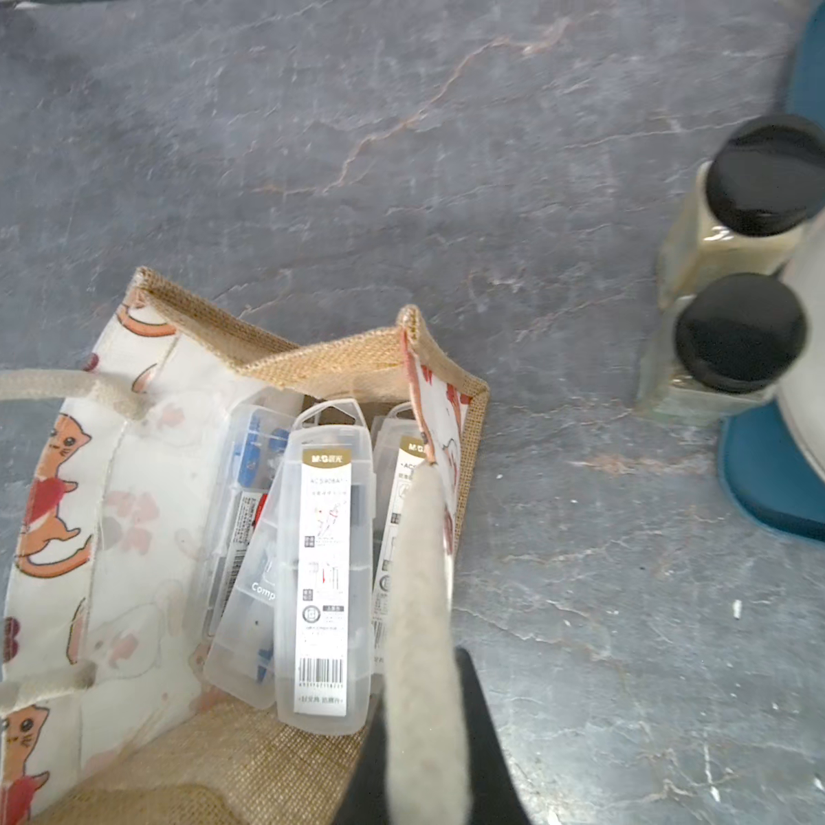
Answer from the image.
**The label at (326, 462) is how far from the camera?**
That's 0.22 meters.

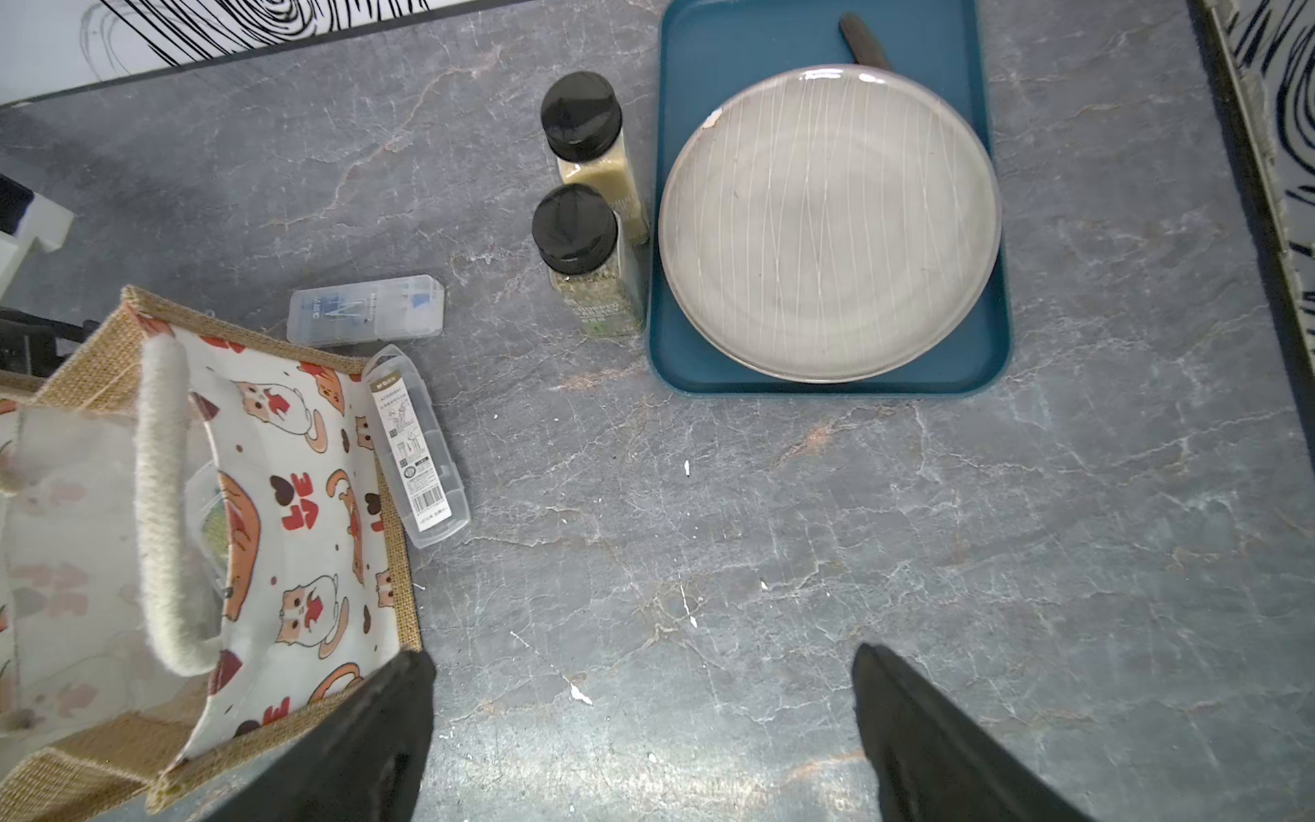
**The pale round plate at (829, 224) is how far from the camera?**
That's 0.31 meters.

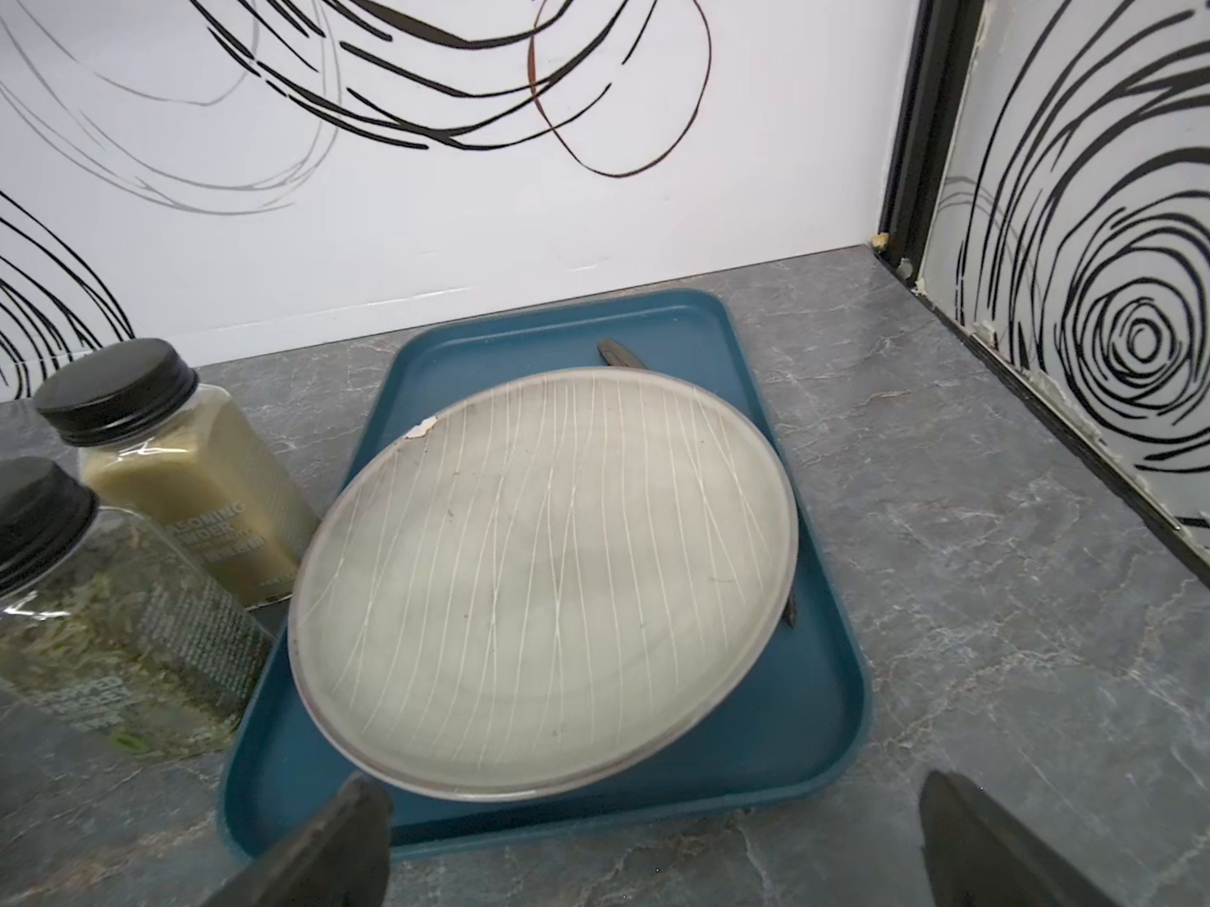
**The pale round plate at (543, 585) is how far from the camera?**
That's 0.23 meters.

